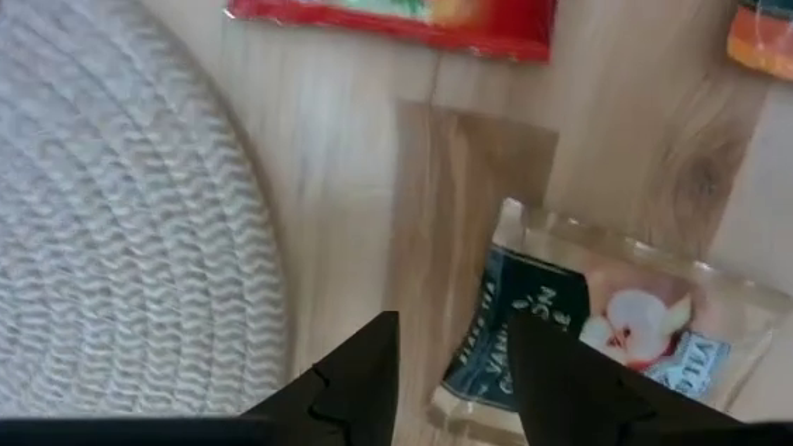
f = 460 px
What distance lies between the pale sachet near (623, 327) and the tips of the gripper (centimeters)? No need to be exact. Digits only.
5
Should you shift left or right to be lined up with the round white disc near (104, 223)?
left
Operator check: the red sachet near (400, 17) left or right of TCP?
left
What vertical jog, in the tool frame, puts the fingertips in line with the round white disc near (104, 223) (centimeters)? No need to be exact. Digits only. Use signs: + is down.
-2
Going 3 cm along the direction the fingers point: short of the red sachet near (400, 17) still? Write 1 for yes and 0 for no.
0
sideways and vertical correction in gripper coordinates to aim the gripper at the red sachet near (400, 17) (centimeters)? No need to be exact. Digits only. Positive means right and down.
-1, -7
